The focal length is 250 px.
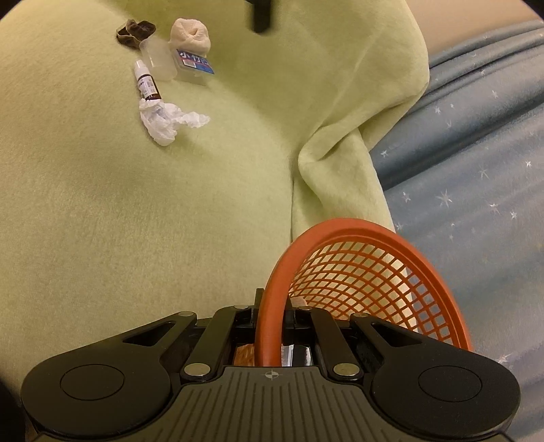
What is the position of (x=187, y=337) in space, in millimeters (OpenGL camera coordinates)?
(-18, -28, -81)

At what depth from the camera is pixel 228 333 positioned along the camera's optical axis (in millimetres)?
81

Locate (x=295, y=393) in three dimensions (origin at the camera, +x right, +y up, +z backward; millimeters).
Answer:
(11, -32, -53)

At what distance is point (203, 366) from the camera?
6.2 cm

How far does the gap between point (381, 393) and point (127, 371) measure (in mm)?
61

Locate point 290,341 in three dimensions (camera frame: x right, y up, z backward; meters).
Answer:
(0.017, -0.034, -0.094)

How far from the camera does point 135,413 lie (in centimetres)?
4.5

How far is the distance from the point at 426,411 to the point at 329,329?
1.74 inches

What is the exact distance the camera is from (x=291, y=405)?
49mm

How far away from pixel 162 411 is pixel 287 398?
27mm

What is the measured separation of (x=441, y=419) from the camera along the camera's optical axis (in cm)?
3.7

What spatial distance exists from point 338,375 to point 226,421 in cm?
2.8

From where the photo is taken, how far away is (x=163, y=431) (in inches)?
1.63

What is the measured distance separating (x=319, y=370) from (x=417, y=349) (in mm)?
31

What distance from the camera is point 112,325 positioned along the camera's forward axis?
0.553 ft

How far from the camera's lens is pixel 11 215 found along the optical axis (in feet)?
0.45

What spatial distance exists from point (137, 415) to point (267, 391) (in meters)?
0.03

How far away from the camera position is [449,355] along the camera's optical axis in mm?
56
